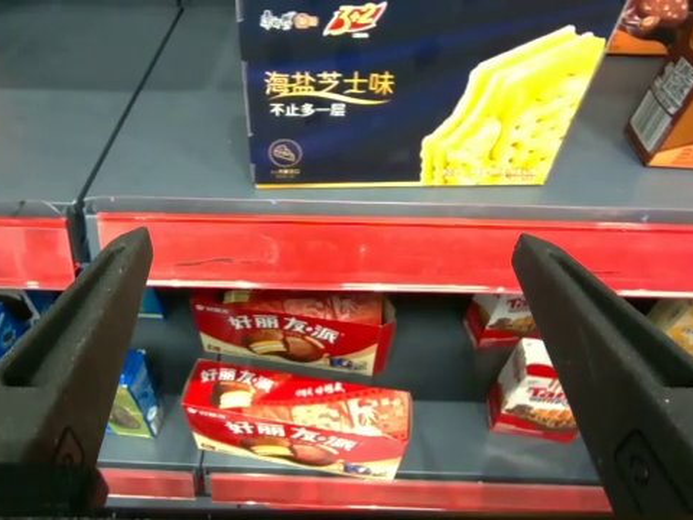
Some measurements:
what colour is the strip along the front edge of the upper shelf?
red

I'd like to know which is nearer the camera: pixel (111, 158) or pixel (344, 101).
Looks like pixel (344, 101).

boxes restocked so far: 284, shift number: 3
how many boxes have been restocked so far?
284 boxes

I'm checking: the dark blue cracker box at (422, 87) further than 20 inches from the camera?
No

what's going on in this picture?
a gripper with two dark fingers is facing store-style shelves stocked with boxed snacks.

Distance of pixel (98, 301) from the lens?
Looks like 3.4 inches.

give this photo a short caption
gripper facing snack shelves

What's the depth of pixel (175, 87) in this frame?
It's roughly 13.2 inches from the lens.

